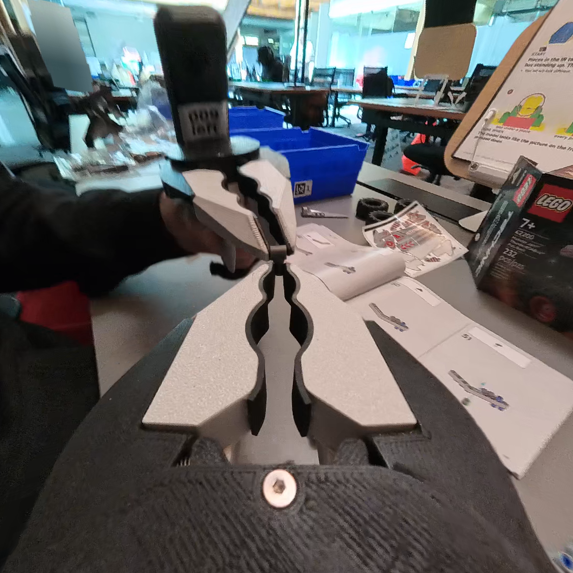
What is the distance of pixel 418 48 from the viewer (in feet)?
5.715

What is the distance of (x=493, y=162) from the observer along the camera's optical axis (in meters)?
0.428

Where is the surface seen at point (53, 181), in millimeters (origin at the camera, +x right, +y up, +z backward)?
(-279, 125, -332)

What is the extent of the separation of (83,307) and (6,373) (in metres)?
0.931

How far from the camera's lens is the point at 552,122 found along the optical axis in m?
0.388

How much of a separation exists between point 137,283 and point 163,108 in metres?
0.708

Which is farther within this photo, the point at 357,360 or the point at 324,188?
the point at 324,188

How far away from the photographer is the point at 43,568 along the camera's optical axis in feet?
0.130

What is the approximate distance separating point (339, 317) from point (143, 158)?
0.871 metres

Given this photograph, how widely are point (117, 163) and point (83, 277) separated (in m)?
0.540

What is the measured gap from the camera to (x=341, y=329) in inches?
3.58

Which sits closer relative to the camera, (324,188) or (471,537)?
(471,537)

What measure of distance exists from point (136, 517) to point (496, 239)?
420 millimetres

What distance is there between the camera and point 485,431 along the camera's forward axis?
215 mm

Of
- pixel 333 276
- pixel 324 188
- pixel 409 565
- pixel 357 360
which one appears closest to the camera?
pixel 409 565

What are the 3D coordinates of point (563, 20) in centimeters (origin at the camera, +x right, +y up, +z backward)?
(37.1, 35.7, -39.6)

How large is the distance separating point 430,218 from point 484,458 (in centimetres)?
45.2

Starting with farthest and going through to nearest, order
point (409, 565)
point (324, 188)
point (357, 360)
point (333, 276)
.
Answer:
point (324, 188) → point (333, 276) → point (357, 360) → point (409, 565)

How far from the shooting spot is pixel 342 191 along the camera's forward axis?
1.995ft

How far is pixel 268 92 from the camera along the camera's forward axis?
10.006 ft

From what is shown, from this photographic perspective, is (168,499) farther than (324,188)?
No

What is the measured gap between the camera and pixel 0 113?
12.324 ft

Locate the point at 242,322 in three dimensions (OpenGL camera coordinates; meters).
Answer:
(-0.015, -0.012, -0.092)
